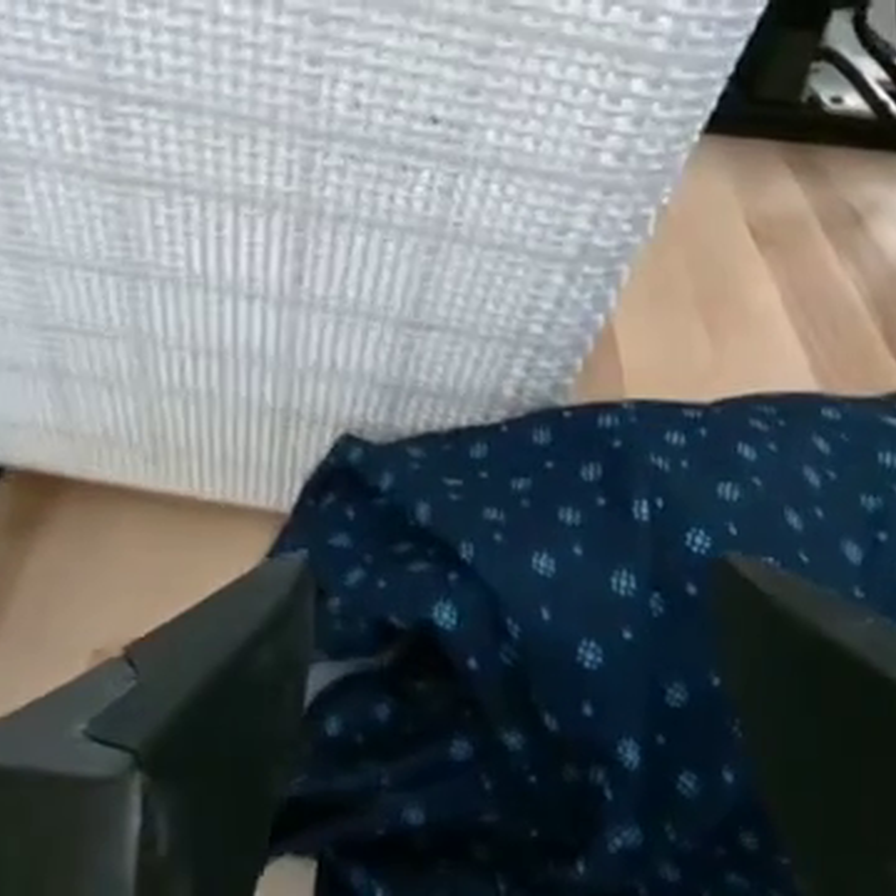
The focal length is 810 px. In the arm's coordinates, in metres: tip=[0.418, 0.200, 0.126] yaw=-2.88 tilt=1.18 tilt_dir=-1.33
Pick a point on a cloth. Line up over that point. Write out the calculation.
Cloth: pixel (526, 767)
Going straight down, the gripper lands at: (476, 815)
Gap right in the picture ≈ 0.009 m
Gap up in the picture ≈ 0.004 m
Picture right, in the arm's axes = (cos(yaw), sin(yaw)) = (cos(-2.88), sin(-2.88)) = (-0.966, -0.259)
Picture up, in the arm's axes = (-sin(yaw), cos(yaw)) = (0.259, -0.966)
Move = gap right · picture right + gap up · picture up = 0.009 · (-0.966, -0.259) + 0.004 · (0.259, -0.966) = (-0.008, -0.006) m
New position = tip + move = (0.418, 0.200) + (-0.008, -0.006) = (0.410, 0.194) m
Distance to move = √((-0.008)² + (-0.006)²) = 0.010 m
Lined up to begin with (within 0.02 m)? 0.010 < 0.02, so yes
